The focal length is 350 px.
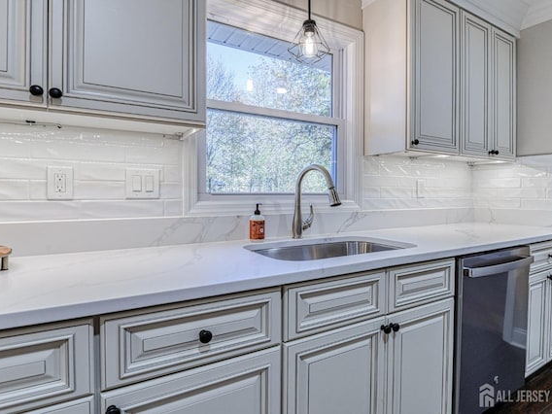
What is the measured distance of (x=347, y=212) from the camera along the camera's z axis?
6.83ft

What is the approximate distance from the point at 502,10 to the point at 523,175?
1.16 m

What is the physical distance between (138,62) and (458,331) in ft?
5.53

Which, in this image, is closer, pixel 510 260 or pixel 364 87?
pixel 510 260

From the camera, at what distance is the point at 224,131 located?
69.8 inches

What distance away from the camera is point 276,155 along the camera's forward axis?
195 centimetres

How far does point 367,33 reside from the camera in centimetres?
213

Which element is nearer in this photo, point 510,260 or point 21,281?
point 21,281

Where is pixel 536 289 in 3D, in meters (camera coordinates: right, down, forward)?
(1.51, 0.48, 2.04)

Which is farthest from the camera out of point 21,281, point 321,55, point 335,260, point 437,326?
point 321,55

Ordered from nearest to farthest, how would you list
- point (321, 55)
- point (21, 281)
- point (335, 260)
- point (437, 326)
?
1. point (21, 281)
2. point (335, 260)
3. point (437, 326)
4. point (321, 55)

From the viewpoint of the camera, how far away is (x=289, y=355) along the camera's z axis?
108cm

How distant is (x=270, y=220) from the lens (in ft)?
5.95

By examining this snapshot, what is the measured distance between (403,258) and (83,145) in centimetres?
132

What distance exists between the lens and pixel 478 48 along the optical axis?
224 centimetres

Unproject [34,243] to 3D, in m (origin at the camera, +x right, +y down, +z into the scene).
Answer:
(-0.89, 0.13, 1.26)

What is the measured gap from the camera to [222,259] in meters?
1.23

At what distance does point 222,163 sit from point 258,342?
997mm

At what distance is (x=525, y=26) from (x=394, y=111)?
1.47 m

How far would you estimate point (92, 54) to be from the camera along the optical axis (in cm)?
109

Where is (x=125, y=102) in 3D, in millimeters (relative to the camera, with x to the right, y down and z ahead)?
(-500, -347, 1150)

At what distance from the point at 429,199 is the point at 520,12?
1.44 m

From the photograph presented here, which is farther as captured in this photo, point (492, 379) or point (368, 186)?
point (368, 186)
